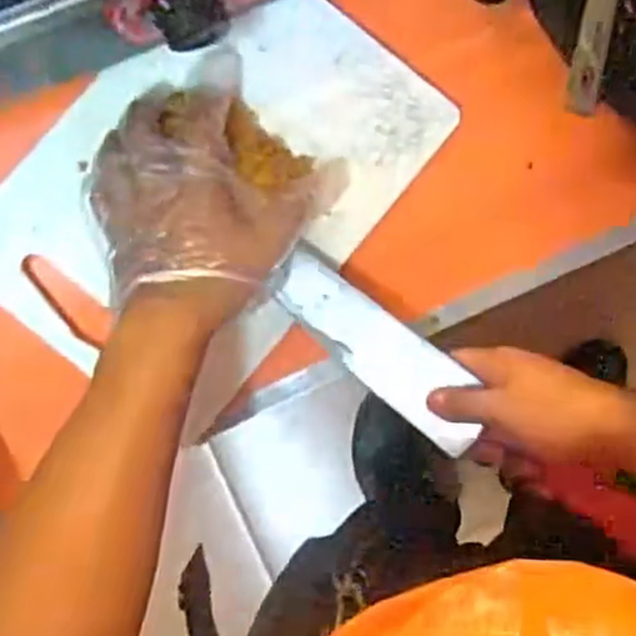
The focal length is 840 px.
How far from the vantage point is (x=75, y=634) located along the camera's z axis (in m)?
0.420

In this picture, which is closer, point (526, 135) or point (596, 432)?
point (596, 432)

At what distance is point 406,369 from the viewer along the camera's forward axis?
56.1 cm

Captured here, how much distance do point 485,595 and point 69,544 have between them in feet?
0.670

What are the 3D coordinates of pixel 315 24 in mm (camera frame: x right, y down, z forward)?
(-1, -205, 580)

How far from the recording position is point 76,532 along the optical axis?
434mm

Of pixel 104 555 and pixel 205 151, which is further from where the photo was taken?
pixel 205 151

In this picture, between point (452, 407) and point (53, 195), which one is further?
point (53, 195)

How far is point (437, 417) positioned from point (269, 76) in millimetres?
262

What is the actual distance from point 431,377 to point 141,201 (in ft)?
0.701

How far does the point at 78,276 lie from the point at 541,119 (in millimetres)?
342

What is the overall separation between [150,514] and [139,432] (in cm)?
4.2

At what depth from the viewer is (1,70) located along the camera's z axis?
2.023 ft

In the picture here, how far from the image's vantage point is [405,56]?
23.28 inches

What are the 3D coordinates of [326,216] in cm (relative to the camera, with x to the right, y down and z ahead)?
(0.8, -7.3, 60.1)

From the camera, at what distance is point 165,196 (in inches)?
20.90

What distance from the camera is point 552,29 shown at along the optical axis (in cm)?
54.8

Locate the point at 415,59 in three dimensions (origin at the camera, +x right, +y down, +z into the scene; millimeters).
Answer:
(70, -187, 591)

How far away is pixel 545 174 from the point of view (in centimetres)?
58.1

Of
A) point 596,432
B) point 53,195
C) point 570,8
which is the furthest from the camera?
point 53,195

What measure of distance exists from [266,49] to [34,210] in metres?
0.192

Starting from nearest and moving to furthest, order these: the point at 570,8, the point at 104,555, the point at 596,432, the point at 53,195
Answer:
1. the point at 104,555
2. the point at 596,432
3. the point at 570,8
4. the point at 53,195

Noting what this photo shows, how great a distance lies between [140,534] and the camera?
0.458m
